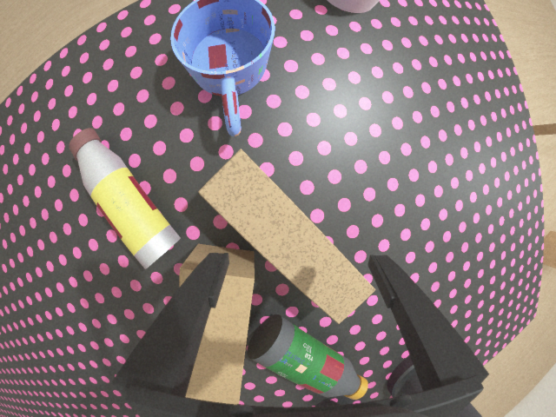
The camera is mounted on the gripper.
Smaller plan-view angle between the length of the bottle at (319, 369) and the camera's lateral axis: 42 degrees
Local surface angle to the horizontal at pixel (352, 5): 87 degrees
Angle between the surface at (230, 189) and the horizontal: 0 degrees
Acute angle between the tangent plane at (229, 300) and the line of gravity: 90 degrees
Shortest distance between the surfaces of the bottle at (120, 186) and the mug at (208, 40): 0.087m
